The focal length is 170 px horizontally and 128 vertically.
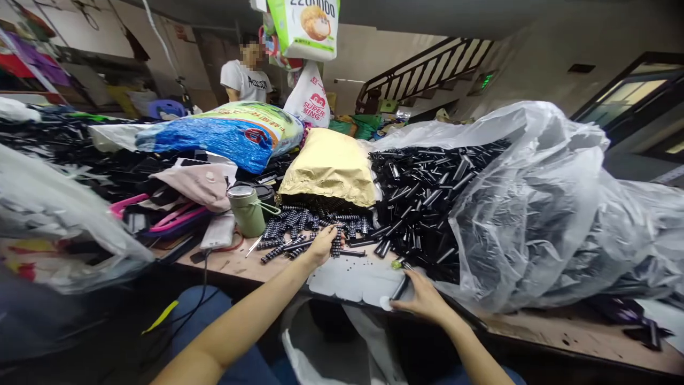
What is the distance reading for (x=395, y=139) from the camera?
41.10 inches

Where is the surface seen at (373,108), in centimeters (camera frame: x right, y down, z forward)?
(61.2, -189.5, 293.9)

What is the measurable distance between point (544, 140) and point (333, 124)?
2.313m

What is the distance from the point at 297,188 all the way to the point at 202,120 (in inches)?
20.41

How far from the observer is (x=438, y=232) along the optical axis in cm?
51.5

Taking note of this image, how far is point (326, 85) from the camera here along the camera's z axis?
3.772m

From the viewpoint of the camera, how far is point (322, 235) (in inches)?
15.53

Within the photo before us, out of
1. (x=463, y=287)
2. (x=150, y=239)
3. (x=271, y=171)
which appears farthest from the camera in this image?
(x=271, y=171)

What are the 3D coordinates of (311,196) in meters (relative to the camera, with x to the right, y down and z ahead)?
(-0.115, 0.038, 0.699)

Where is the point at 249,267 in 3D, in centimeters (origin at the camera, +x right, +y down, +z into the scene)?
(-24.0, 27.5, 44.9)

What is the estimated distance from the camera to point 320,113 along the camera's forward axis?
117.6 centimetres

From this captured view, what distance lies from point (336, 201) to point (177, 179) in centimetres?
46.7

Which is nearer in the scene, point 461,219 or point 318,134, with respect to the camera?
point 461,219

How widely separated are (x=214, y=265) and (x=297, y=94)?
1.250m

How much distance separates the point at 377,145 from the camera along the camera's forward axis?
1.014 meters

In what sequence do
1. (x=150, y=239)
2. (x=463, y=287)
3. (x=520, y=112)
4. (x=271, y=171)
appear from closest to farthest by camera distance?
1. (x=463, y=287)
2. (x=520, y=112)
3. (x=150, y=239)
4. (x=271, y=171)

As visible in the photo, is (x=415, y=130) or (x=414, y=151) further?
(x=415, y=130)

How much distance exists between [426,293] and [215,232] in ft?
1.944

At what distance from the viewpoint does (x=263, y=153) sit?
68.1cm

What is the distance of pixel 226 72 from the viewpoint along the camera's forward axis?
1264mm

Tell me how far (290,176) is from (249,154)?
21.3cm

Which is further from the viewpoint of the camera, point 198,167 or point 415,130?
point 415,130

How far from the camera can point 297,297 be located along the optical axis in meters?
0.514
